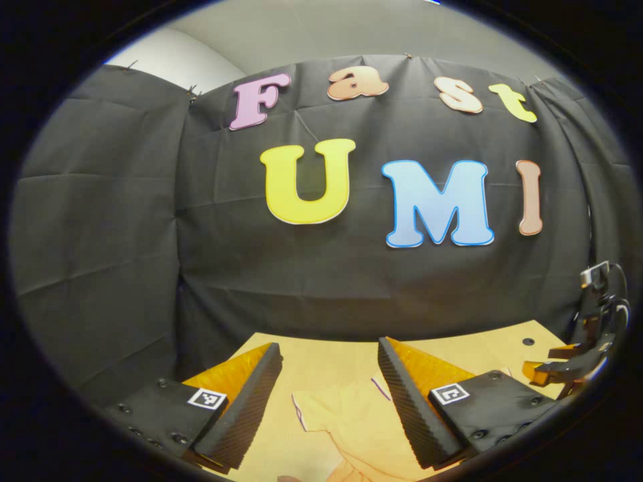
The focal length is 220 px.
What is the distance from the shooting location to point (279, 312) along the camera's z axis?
31.16 inches

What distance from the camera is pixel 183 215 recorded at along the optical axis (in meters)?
0.93

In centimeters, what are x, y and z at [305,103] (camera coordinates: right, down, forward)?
(-8.3, -78.5, 86.8)

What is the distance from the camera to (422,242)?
691 mm

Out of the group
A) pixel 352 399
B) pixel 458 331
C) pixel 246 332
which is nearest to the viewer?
pixel 352 399

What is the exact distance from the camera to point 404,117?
2.416 feet

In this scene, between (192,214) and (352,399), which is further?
(192,214)

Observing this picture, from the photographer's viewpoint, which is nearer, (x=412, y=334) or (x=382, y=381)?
(x=382, y=381)

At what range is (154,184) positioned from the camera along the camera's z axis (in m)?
0.81

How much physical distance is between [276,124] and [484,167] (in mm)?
974

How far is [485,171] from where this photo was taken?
0.66 meters

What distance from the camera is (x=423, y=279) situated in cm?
67.4

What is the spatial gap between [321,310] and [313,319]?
0.197ft

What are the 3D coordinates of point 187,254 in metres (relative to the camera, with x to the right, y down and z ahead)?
(-0.667, 0.069, 0.914)

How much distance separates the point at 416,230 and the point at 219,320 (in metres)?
0.95

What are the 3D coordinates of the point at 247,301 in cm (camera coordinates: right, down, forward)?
(-30.9, 28.4, 82.0)

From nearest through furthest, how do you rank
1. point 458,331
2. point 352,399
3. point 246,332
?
point 352,399 → point 458,331 → point 246,332

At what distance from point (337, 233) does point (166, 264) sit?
33.07 inches

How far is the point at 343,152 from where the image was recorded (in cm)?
79.2

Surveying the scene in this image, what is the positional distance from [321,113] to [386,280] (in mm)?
881

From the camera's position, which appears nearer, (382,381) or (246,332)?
(382,381)

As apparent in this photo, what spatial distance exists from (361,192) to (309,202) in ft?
0.66

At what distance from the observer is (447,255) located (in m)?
0.67
